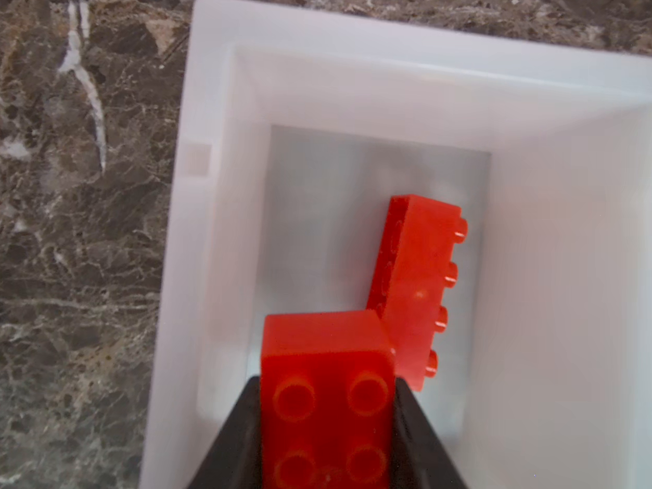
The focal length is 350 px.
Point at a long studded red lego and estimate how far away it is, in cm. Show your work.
Location: (326, 352)
Endpoints: (261, 410), (392, 410)
Apparent size = 392 − 261 = 131 px
Real size ≈ 2.9 cm
Depth = focal length × real size / apparent size = 350 × 2.9 / 131 = 7.7 cm
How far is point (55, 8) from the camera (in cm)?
15.6
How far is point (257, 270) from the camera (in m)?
0.153
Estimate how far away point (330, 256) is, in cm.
15.5
